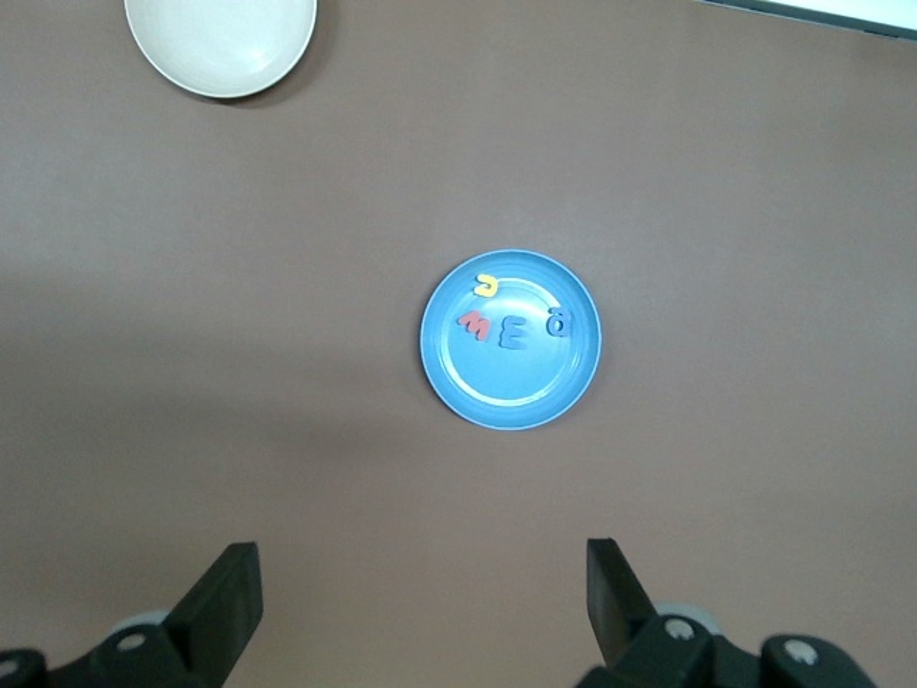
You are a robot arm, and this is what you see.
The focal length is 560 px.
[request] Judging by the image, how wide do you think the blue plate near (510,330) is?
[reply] ~20 cm
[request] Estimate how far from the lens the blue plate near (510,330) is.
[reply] ~62 cm
